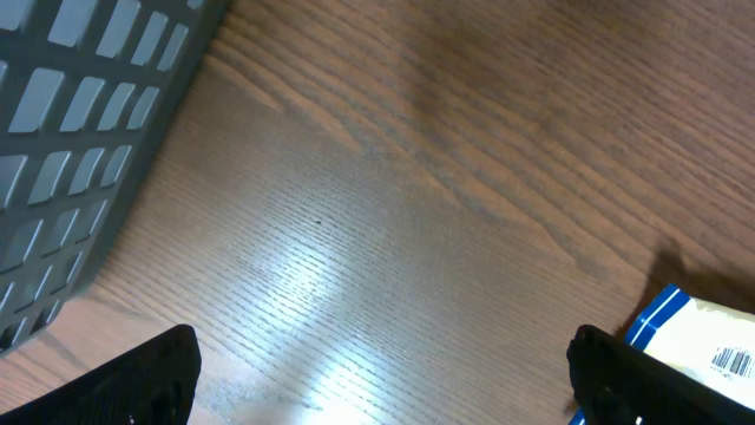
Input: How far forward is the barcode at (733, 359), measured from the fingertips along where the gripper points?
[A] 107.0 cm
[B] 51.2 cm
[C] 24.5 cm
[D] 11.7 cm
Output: [D]
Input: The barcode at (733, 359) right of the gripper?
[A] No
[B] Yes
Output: [B]
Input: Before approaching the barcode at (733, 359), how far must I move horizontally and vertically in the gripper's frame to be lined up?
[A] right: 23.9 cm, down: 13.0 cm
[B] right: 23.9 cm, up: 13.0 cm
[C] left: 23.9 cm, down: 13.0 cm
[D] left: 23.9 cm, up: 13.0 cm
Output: [A]
